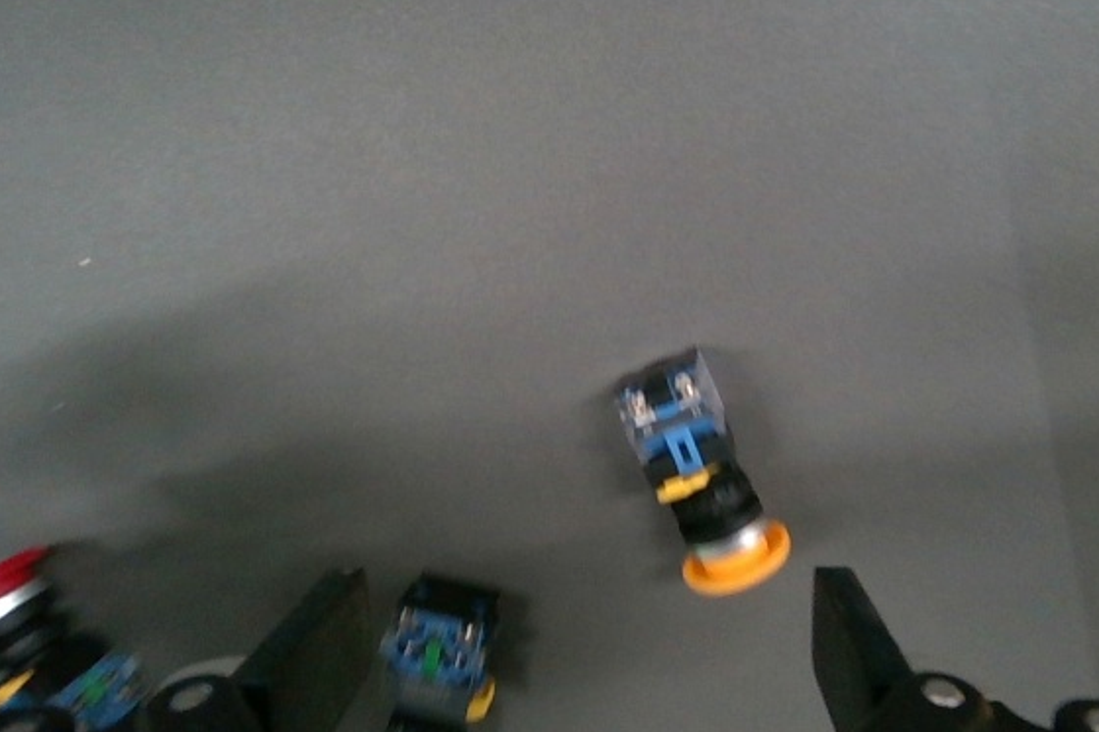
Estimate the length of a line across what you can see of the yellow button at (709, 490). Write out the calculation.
True size ≈ 8.0 cm
Opposite edges: (656, 362), (749, 587)
Apparent size = sqrt((749 - 656)^2 + (587 - 362)^2) = 243 px
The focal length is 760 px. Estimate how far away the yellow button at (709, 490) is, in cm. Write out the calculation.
Depth = focal length * true size / apparent size = 760 * 8.0 / 243 = 25.0 cm
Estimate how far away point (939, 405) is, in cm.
27.1
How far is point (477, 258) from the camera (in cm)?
27.5
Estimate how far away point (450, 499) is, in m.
0.291
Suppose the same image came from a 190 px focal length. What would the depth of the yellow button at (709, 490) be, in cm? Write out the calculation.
Depth = focal length * true size / apparent size = 190 * 8.0 / 243 = 6.3 cm
